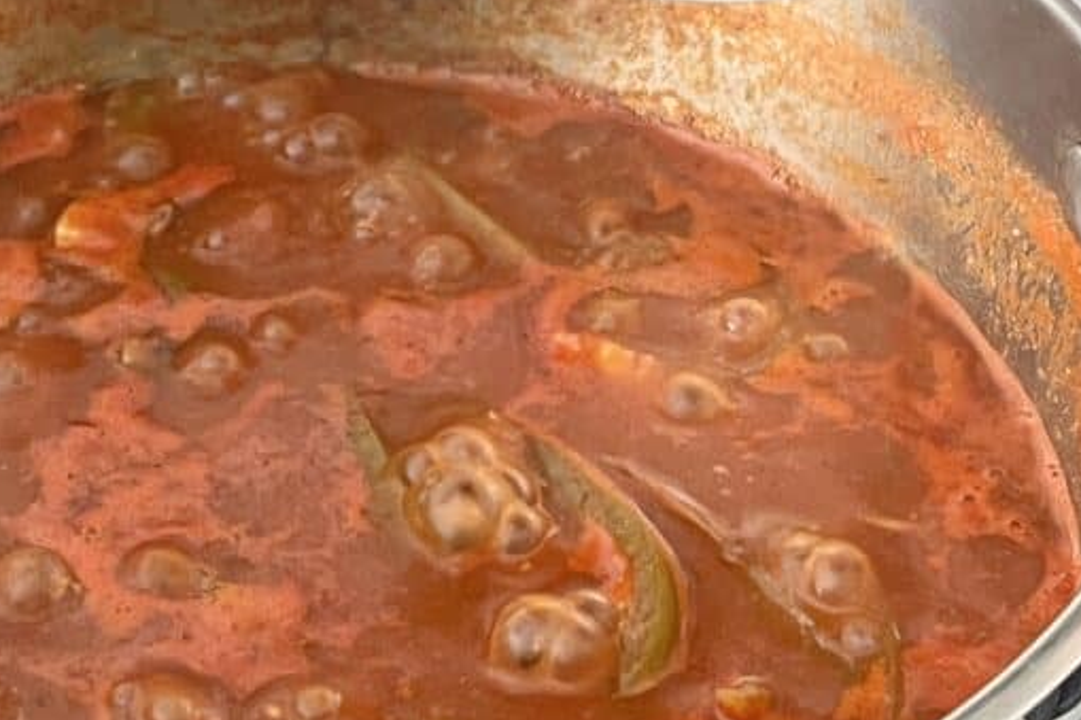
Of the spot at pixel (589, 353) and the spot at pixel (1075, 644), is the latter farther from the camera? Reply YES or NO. NO
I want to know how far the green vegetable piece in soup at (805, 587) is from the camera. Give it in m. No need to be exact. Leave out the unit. 0.74
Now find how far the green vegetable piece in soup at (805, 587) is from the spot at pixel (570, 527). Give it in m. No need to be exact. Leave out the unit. 0.04
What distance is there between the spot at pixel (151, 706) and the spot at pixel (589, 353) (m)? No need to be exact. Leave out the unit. 0.13
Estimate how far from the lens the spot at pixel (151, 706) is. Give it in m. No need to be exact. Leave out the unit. 0.71
